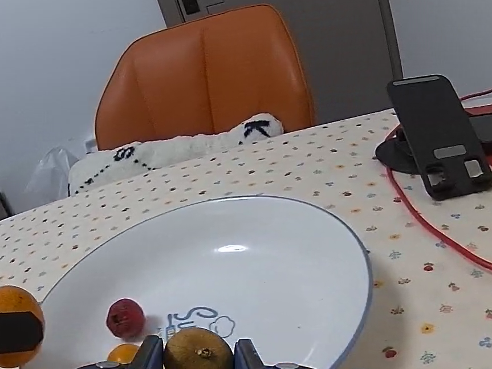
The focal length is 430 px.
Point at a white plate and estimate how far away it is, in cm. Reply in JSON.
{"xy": [279, 273], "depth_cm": 27.0}
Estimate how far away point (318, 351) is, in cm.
20.0
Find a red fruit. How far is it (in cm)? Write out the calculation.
Location: (123, 317)
Opposite edges: (106, 319), (145, 319)
Size in pixels = 145 - 106 = 39 px
Physical size: about 2.4 cm
Depth = focal length * physical size / size in pixels = 430 * 2.4 / 39 = 26.5 cm
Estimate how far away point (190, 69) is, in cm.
81.0
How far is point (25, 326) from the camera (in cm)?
17.1
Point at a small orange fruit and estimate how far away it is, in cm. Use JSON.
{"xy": [6, 299], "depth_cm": 19.5}
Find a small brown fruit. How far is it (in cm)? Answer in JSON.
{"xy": [196, 356], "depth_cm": 13.1}
